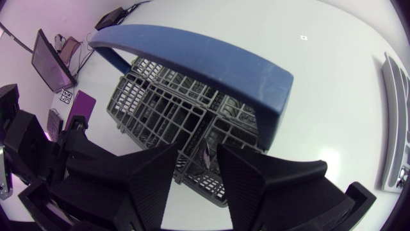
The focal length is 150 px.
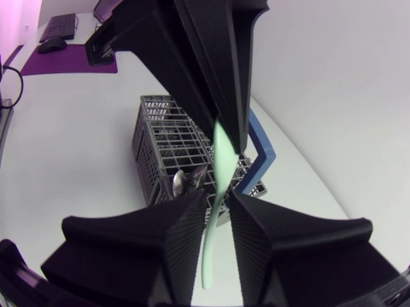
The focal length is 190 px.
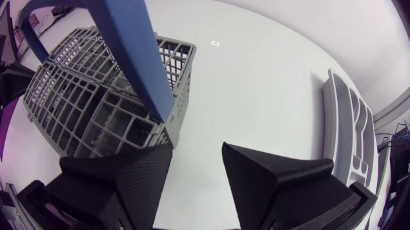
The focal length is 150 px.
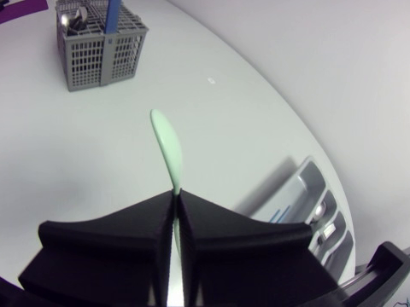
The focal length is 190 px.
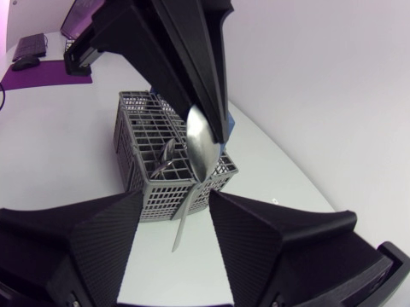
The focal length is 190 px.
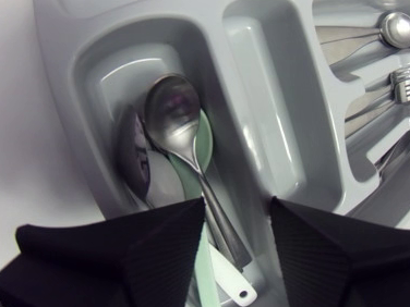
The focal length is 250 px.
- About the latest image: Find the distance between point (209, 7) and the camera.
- About 9.1 centimetres
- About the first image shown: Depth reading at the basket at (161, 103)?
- About 16.7 centimetres
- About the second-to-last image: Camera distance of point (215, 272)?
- About 26.4 centimetres
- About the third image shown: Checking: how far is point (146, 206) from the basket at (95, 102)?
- About 10.3 centimetres
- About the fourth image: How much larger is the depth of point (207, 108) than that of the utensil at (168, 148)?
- About 32.2 centimetres
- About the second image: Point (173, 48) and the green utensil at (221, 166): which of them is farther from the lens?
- The green utensil at (221, 166)
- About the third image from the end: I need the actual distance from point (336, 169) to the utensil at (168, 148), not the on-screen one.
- About 71.4 centimetres
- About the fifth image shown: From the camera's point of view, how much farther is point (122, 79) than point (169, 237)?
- About 19.4 centimetres
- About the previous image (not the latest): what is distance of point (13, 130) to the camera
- About 27.2 centimetres
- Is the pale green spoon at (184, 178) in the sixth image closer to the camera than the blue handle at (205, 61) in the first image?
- No
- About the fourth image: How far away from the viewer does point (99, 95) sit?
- About 30.9 centimetres
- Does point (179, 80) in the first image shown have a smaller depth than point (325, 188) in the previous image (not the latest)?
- Yes
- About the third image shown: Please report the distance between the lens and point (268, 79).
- About 28.3 centimetres
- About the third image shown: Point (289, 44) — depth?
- About 35.8 centimetres
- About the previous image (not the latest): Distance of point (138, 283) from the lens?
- About 22.3 centimetres
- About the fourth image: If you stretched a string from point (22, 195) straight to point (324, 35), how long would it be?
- About 80.1 centimetres
